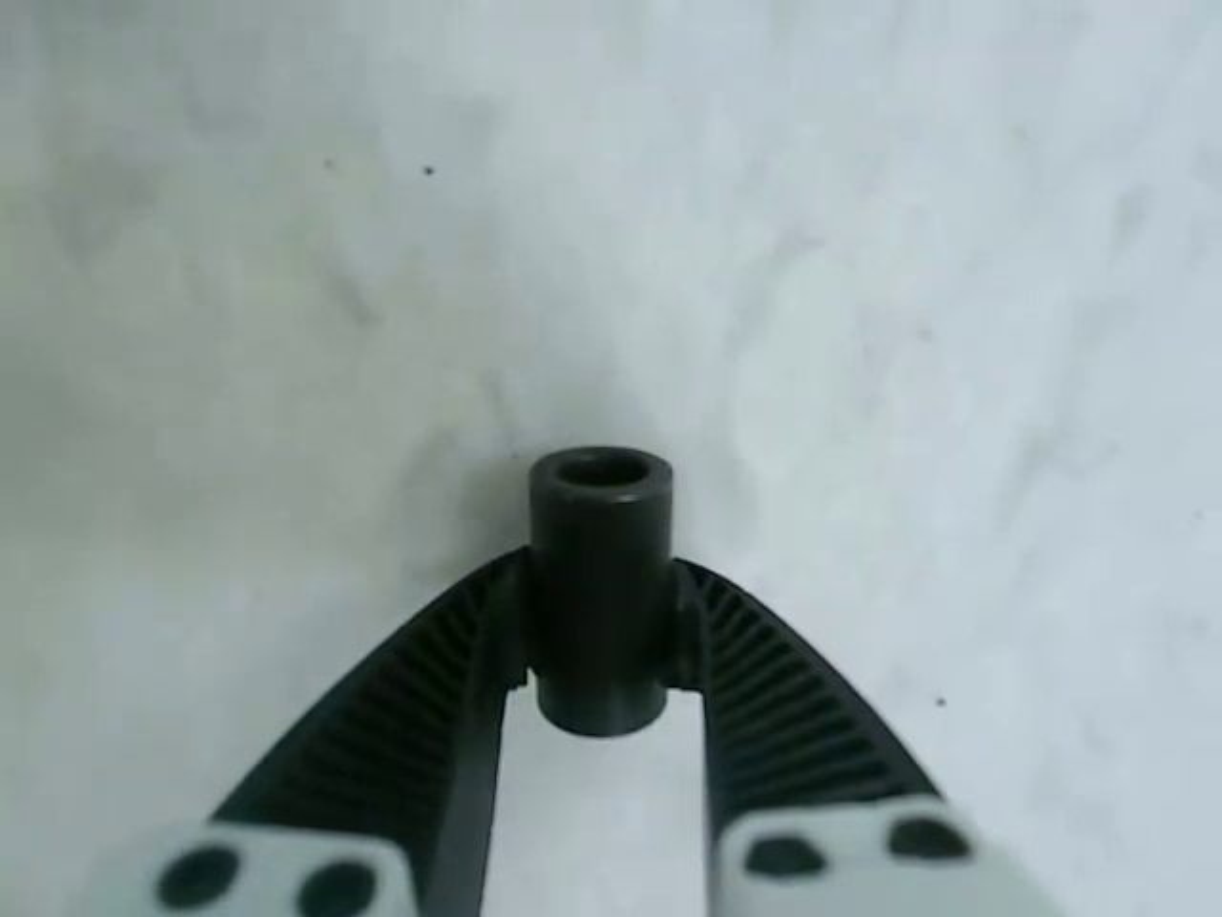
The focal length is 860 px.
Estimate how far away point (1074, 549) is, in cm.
15.5
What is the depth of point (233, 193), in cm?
12.7
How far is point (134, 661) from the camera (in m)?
0.15
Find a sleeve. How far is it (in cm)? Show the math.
Pixel: (602, 512)
Opposite edges: (600, 447), (600, 736)
Span in the image = 736 - 447 = 289 px
Real span: about 4.3 cm
Depth = focal length * real span / span in the image = 860 * 4.3 / 289 = 12.8 cm
